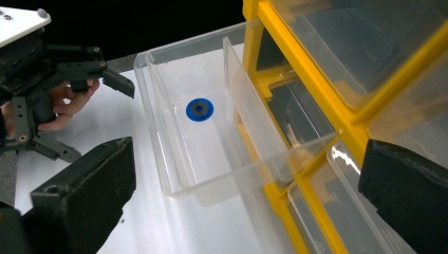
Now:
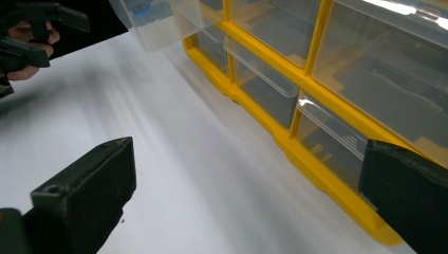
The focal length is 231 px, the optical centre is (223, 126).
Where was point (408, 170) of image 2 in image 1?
on the gripper
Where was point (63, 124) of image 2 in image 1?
hidden
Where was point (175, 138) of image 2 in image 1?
[204, 243]
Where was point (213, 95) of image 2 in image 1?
[254, 193]
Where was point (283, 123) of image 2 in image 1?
out of view
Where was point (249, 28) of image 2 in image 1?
[331, 214]
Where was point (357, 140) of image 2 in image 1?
out of view
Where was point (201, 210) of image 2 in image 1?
out of view
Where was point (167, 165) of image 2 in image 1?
out of view
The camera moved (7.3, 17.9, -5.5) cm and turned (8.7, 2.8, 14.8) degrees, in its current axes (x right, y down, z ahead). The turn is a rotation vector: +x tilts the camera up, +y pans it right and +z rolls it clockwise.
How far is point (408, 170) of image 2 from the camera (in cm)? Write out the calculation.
Same point in image 1: it moves with the camera, so can't triangulate
Depth ≈ 6.8 cm
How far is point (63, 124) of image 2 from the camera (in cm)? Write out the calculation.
Same point in image 1: hidden, so can't triangulate
Depth ≈ 35.7 cm
